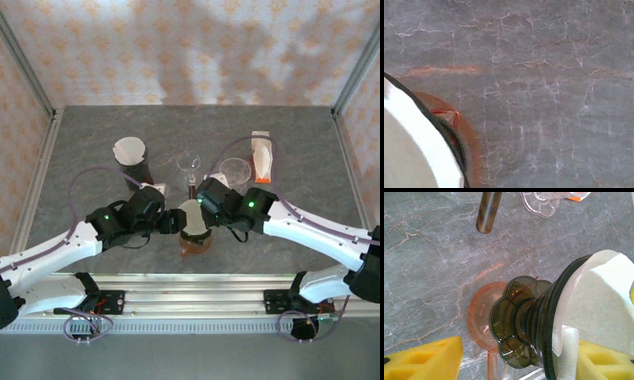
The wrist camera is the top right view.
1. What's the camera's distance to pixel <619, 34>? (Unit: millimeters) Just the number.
271
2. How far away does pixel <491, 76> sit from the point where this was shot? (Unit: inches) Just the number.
10.4
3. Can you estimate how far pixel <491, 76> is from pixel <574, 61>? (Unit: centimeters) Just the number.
6.1
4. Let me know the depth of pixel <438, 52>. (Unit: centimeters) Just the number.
26.3
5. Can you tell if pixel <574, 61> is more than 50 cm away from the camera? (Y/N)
N
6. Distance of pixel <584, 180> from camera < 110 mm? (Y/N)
N
